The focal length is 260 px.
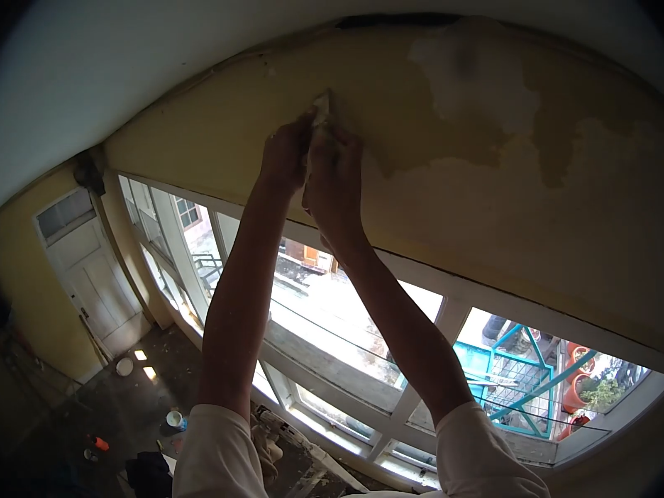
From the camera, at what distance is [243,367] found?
246 millimetres

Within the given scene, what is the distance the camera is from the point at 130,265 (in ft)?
7.645

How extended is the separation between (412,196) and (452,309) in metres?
0.201

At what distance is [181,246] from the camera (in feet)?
4.364

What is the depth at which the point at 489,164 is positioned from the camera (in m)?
0.223

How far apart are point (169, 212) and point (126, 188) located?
125.9 centimetres

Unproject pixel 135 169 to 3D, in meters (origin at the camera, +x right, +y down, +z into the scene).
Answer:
(-1.015, -0.414, 0.982)

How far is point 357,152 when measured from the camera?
24.7 cm

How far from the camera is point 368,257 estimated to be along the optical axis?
0.228 metres

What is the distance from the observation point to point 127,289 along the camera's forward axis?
2.411 metres

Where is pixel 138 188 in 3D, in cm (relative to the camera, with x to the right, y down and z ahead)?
(-150.0, -47.4, 151.2)

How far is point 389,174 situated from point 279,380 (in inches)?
51.57

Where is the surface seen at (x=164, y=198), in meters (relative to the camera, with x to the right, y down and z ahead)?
(-0.901, -0.270, 1.135)

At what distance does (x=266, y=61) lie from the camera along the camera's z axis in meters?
0.308

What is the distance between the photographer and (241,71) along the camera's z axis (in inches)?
13.34
